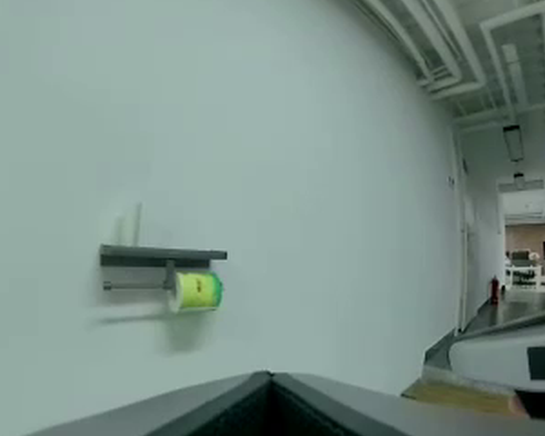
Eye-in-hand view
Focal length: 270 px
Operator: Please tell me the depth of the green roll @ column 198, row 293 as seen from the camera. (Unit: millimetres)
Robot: 591 mm
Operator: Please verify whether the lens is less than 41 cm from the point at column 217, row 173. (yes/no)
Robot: No
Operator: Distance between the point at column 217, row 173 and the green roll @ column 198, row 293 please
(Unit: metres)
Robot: 0.352 m
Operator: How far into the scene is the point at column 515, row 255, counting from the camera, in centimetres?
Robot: 413.2 cm
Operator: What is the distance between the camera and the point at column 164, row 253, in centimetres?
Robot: 56.6 cm
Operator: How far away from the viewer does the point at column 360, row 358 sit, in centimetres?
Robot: 115.7 cm
